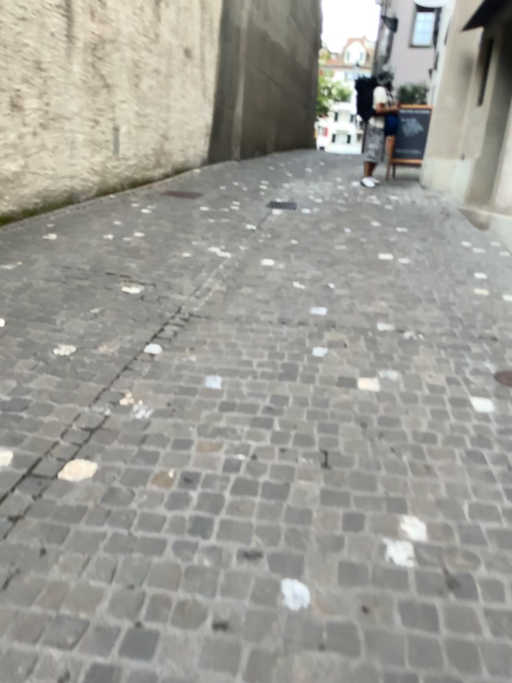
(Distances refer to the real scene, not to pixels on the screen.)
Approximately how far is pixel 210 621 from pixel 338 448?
36.1 inches

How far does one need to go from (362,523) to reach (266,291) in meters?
2.31

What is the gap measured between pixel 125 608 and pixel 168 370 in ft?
4.54

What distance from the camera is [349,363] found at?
2.94 metres

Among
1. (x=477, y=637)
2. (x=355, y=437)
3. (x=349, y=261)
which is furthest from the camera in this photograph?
(x=349, y=261)

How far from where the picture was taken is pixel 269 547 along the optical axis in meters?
1.73

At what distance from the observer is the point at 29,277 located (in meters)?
3.88

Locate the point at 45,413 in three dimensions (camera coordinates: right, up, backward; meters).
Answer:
(-0.88, -0.33, -2.38)

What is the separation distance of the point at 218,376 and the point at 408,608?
1.46 metres

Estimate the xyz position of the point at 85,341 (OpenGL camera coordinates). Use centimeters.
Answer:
(-90, -4, -299)

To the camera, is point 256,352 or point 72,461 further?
point 256,352

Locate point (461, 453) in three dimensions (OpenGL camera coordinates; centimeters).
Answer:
(81, -47, -221)

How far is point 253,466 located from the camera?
2098 mm

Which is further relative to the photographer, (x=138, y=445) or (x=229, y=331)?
(x=229, y=331)

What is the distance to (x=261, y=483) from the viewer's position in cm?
201

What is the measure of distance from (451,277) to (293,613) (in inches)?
134

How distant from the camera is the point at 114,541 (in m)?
1.74

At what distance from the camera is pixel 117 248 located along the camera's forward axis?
4.62 metres

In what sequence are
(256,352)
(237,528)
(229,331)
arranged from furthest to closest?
(229,331)
(256,352)
(237,528)

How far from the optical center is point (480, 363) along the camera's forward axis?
2.99m

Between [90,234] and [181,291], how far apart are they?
1461 millimetres

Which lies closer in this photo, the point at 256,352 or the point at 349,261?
the point at 256,352

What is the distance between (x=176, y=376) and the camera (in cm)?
274
